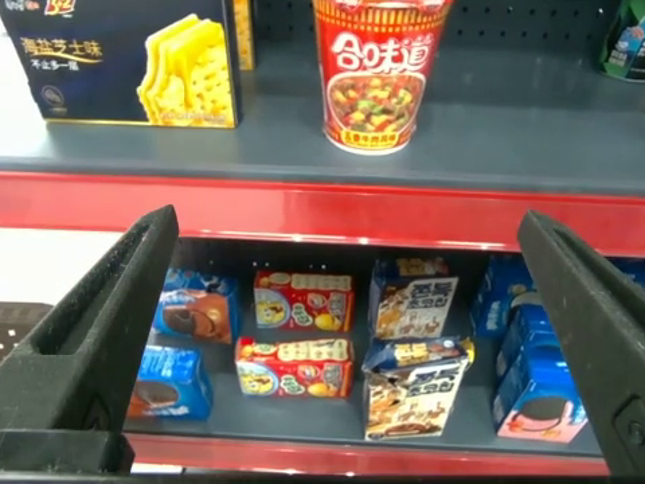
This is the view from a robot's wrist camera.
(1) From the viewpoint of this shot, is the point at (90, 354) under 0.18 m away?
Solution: Yes.
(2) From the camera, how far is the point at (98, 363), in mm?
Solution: It's roughly 79 mm from the lens.
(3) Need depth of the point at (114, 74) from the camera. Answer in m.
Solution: Close to 0.318 m.
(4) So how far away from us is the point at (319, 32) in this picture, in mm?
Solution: I'd say 286 mm.
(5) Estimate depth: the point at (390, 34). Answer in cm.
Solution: Somewhere near 26.2 cm.
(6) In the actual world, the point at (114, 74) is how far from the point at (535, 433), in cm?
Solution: 62.2 cm or so.
